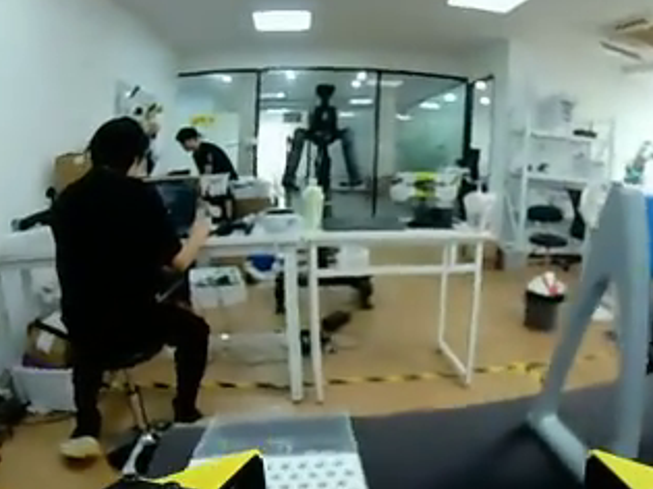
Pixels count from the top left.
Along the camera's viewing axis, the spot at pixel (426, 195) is 2.05 m out.
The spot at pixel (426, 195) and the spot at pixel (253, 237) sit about 0.85 m from each other.
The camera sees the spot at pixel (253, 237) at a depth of 1.72 m.
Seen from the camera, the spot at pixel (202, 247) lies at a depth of 1.63 m.
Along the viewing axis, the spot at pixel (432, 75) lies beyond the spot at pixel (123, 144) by 4.26 m.
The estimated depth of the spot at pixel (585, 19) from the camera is 3.27 m.
